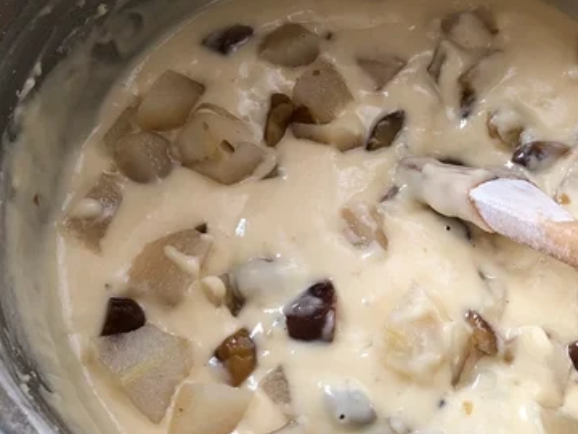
Width-wise, the diced pear chunk at pixel (146, 367) comes in at 1.9 centimetres.
The camera's distance to the diced pear chunk at pixel (146, 367) comes out to 34.4 centimetres.
